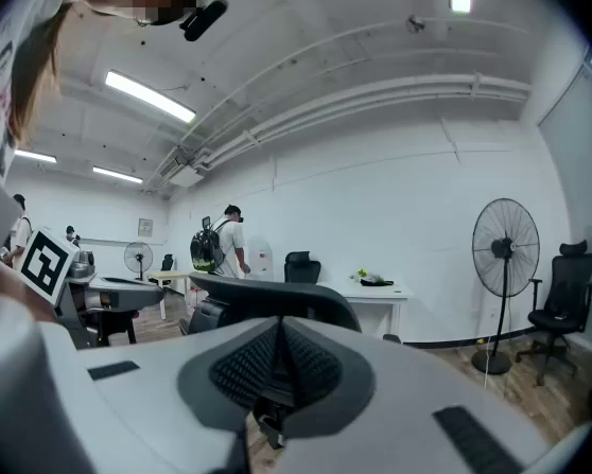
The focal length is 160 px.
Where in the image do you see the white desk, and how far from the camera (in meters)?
(387,290), 1.259 meters

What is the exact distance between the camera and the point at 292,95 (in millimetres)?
2108

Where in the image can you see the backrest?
(266, 292)

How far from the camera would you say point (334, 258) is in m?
1.89

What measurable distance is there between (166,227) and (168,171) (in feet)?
7.98

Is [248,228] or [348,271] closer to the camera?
[348,271]

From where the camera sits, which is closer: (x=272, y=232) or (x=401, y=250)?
(x=401, y=250)

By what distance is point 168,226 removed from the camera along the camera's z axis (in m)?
4.25

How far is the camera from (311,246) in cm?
204.0

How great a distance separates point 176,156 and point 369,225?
3690 mm

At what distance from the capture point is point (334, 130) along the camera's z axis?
208.0 centimetres

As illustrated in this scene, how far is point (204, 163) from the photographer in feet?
8.76

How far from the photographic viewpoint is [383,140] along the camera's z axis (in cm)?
176.0

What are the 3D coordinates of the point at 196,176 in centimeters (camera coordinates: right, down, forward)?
(-219.7, -136.1, 305.2)

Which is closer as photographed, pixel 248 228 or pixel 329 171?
pixel 329 171

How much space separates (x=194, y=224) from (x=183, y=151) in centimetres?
169.4

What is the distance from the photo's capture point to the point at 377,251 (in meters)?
1.68

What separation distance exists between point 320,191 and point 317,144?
2.527 ft

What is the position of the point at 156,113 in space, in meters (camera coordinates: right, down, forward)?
(-2.381, -2.165, 1.755)
